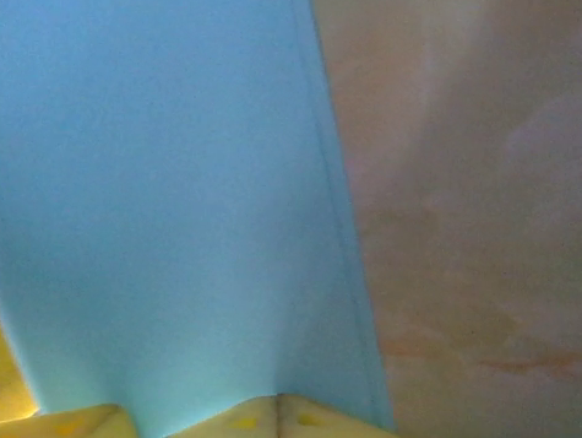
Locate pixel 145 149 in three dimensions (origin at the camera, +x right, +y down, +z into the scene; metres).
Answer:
(-0.026, -0.012, 0.084)

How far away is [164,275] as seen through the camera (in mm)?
91

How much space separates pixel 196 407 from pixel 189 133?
0.058m

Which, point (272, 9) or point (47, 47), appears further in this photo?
point (47, 47)

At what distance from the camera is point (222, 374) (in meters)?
0.093

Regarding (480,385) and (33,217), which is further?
(33,217)

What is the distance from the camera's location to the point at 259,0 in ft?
0.210

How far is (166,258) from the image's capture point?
0.090m

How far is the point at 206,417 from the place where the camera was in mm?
99

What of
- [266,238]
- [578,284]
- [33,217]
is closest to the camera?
[578,284]

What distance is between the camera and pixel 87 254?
9.9cm

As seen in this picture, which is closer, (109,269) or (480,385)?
(480,385)

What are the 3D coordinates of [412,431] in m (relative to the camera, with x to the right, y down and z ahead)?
(0.019, 0.034, 0.076)

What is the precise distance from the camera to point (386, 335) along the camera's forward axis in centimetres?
7.2

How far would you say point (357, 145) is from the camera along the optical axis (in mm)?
64

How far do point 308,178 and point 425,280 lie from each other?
0.85 inches

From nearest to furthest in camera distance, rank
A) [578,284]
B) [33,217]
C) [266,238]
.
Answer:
[578,284], [266,238], [33,217]

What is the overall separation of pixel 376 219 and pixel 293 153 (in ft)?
0.050

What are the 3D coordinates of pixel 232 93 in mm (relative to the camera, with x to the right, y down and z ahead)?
(-9, -19, 72)

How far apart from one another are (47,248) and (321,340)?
0.218 ft

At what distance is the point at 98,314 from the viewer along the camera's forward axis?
0.103 m

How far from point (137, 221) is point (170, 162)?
0.015 m
